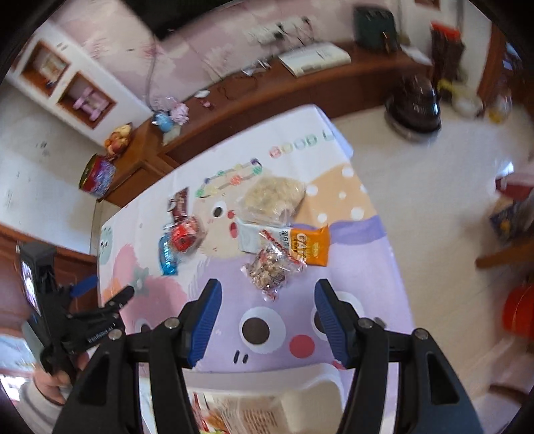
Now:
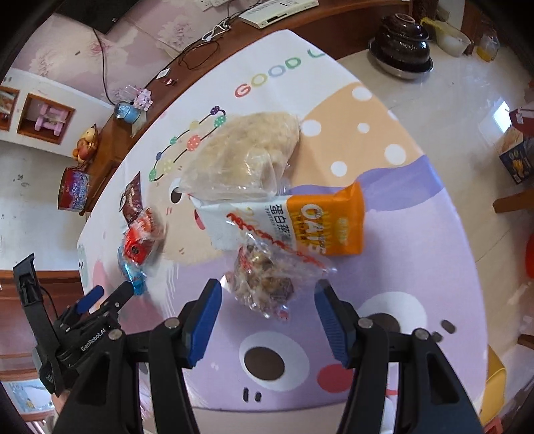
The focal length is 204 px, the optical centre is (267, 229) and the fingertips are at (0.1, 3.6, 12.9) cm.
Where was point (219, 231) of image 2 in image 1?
[248, 240]
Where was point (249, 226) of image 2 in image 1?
[272, 239]
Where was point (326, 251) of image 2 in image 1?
[306, 260]
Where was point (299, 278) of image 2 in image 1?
[289, 271]
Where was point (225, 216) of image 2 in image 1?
[259, 231]
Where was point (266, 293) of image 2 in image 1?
[269, 277]
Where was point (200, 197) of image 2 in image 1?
[243, 218]
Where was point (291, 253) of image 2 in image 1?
[288, 257]
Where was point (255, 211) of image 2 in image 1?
[274, 232]
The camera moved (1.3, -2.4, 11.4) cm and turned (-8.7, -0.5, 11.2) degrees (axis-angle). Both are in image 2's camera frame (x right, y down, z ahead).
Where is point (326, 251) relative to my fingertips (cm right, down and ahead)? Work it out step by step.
Same point in image 1: (306, 260)
Lens distortion: small
With the camera's turn undone = (306, 260) rotated by (8.7, 0.5, -11.2) degrees = (310, 221)
Disparity in y = 221 - 251 = -30 px
Pixels from centre = 221 - 229 = -8 px
Depth = (focal length × move down - pixels from centre × move ahead) / disparity = (204 × (-2.4) - (-8) × 11.4) / (-30) = (-489.6 - (-91.2)) / (-30) = -398.4 / (-30) = 13.3 cm
Right of the camera ≈ 4.0 cm
Down from the camera ≈ 1.5 cm
Offset = (right, down, depth) - fingertips = (4.0, 1.5, 13.3) - (0.1, 3.6, 12.9) = (3.9, -2.1, 0.4) cm
Between the fingers? no
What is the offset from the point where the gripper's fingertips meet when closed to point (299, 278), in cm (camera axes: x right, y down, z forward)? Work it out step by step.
Same point in image 1: (289, 271)
Lens distortion: small
With the camera's turn undone = (289, 271) rotated by (8.7, 0.5, -11.2) degrees = (295, 235)
Disparity in y = 235 - 278 = -43 px
Pixels from centre = 235 - 229 = 6 px
Depth = (focal length × move down - pixels from centre × move ahead) / disparity = (204 × (-2.4) - 6 × 11.4) / (-43) = (-489.6 - 68.4) / (-43) = -558 / (-43) = 13.0 cm
Right of the camera = (x - centre x) × depth / focal length = (299 - 267) × 13.0 / 204 = 2.0 cm
Down from the camera = (y - centre y) × depth / focal length = (278 - 229) × 13.0 / 204 = 3.1 cm
Offset = (right, down, depth) - fingertips = (2.0, 3.1, 13.0) - (0.1, 3.6, 12.9) = (1.9, -0.5, 0.1) cm
Between the fingers? yes
